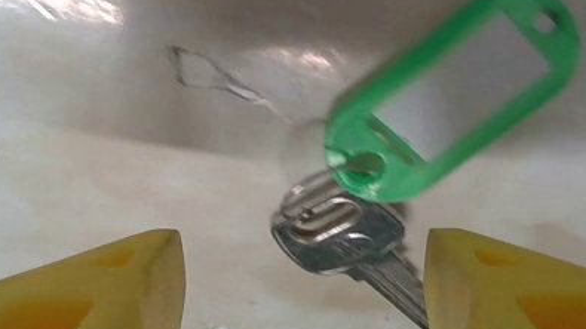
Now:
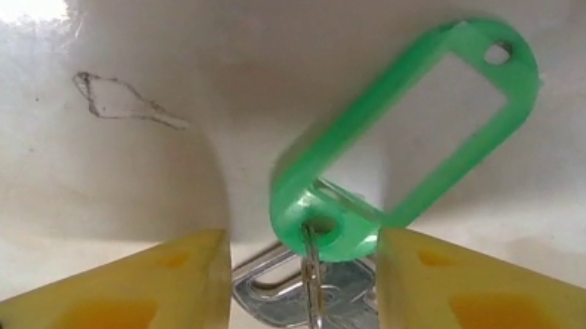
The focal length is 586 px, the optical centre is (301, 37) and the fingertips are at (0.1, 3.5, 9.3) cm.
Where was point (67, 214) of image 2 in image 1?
[152, 168]
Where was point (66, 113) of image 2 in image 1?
[158, 81]
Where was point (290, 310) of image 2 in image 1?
[326, 258]
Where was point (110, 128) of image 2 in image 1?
[193, 95]
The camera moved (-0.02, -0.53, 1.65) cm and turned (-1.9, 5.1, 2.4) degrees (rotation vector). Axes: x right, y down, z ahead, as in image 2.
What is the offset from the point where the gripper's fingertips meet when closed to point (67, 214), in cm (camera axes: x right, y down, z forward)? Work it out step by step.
Same point in image 1: (152, 168)
Lens distortion: small
Without the rotation = (152, 168) rotated by (1.9, -5.1, -2.4) degrees = (102, 158)
Shift in y = 158 − 214 = -56 px
Pixels from centre = 158 − 37 = 121 px
Depth = (focal length × move down − pixels from centre × move ahead) ÷ shift = (586 × (-0.53) − 121 × 1.65) ÷ (-56) = (-310.58 − 199.65) ÷ (-56) = -510.23 ÷ (-56) = 9.1 cm
Right of the camera = (x − centre x) × depth ÷ focal length = (67 − 301) × 9.1 ÷ 586 = -3.6 cm
Down from the camera = (y − centre y) × depth ÷ focal length = (214 − 37) × 9.1 ÷ 586 = 2.7 cm
From the fingertips = (right, down, depth) − fingertips = (-3.6, 2.7, 9.1) − (0.1, 3.5, 9.3) = (-3.7, -0.8, -0.2) cm
Is that point where the fingertips would close? maybe
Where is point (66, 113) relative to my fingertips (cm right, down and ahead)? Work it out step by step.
Same point in image 1: (158, 81)
Lens distortion: small
Without the rotation = (158, 81) rotated by (1.9, -5.1, -2.4) degrees = (103, 70)
Shift in y = 70 − 113 = -43 px
Pixels from centre = 70 − 37 = 33 px
Depth = (focal length × move down − pixels from centre × move ahead) ÷ shift = (586 × (-0.53) − 33 × 1.65) ÷ (-43) = (-310.58 − 54.45) ÷ (-43) = -365.03 ÷ (-43) = 8.5 cm
Right of the camera = (x − centre x) × depth ÷ focal length = (66 − 301) × 8.5 ÷ 586 = -3.4 cm
Down from the camera = (y − centre y) × depth ÷ focal length = (113 − 37) × 8.5 ÷ 586 = 1.1 cm
From the fingertips = (right, down, depth) − fingertips = (-3.4, 1.1, 8.5) − (0.1, 3.5, 9.3) = (-3.5, -2.4, -0.8) cm
Is that point where the fingertips would close? no
